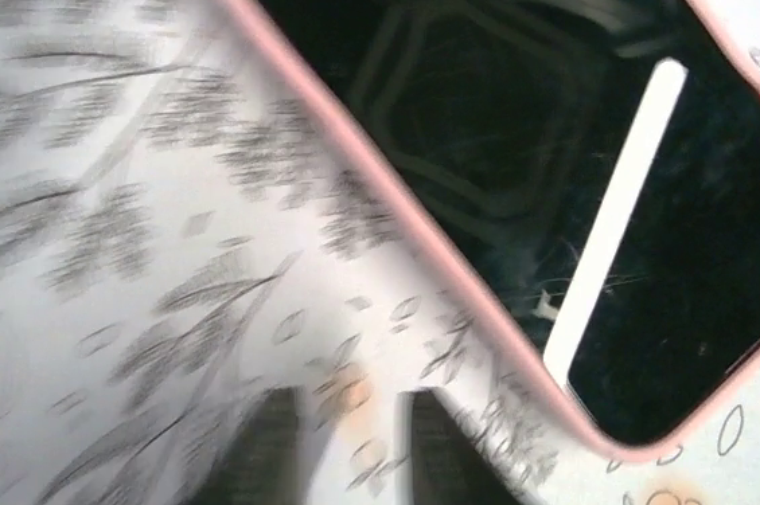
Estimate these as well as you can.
I want to know how far the pink phone case @ (340, 128) is from the camera. [millimetres] Return JSON.
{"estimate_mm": 112}
